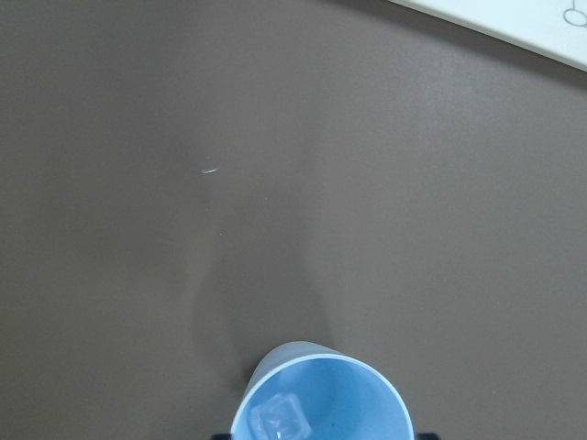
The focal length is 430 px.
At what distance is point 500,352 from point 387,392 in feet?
0.38

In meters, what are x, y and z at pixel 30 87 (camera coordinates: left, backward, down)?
(0.154, -0.249, -0.079)

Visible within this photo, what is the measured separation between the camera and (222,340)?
24.8 cm

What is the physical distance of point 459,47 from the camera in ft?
0.93

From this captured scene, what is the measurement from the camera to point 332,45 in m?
0.27

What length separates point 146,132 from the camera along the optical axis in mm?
254

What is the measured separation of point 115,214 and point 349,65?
0.17 meters

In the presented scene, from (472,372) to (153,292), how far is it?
200 millimetres

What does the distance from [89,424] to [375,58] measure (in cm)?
27.8

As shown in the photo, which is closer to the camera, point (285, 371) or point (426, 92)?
point (285, 371)

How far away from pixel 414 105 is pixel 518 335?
0.16 meters

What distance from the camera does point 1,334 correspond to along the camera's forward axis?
0.770 feet

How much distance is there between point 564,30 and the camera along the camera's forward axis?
0.29 meters

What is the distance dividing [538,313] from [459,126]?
0.430ft

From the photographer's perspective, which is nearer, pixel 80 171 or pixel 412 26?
pixel 80 171

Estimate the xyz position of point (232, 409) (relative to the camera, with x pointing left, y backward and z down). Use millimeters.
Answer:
(35, -246, 108)

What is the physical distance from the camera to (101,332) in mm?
241

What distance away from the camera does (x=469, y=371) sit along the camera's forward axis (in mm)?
265

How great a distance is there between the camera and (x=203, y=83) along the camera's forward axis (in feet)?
0.86

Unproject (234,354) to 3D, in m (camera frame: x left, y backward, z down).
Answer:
(0.035, -0.249, 0.077)

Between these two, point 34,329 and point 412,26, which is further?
point 412,26
